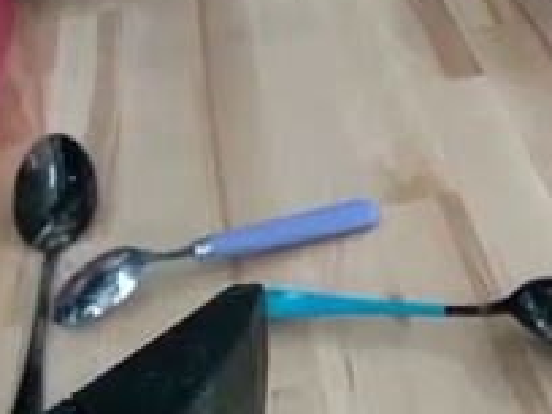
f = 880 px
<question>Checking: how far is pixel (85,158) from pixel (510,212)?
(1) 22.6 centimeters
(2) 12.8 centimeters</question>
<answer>(1)</answer>
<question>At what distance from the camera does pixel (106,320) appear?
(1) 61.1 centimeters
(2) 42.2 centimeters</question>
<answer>(2)</answer>
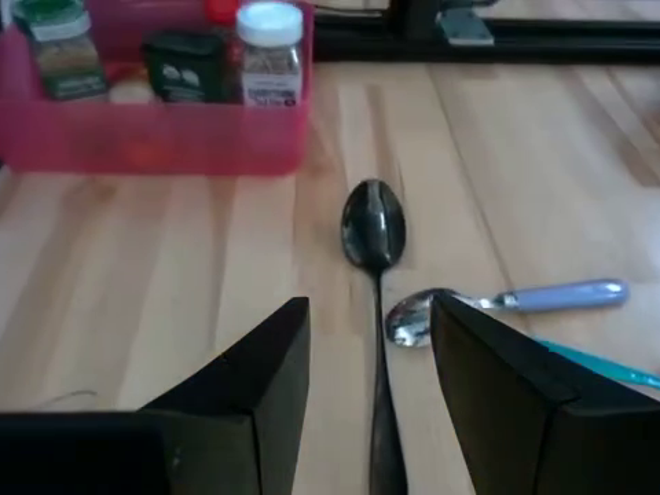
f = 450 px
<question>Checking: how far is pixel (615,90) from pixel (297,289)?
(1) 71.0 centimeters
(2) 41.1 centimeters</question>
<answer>(2)</answer>
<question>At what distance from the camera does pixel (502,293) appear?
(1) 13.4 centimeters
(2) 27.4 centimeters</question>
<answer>(2)</answer>
